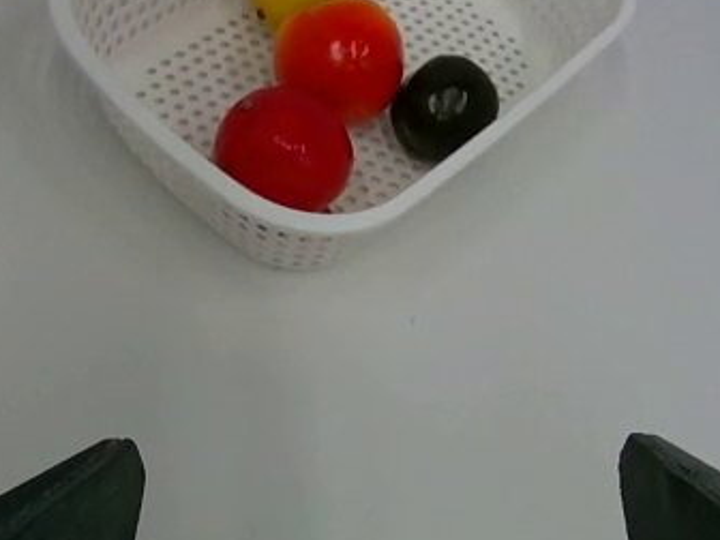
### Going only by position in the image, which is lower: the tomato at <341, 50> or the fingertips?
The fingertips are lower in the image.

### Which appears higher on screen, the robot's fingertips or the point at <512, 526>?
The robot's fingertips are higher in the photo.

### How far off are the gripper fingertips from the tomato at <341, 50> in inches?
Around 15.3 inches to the tomato at <341, 50>.

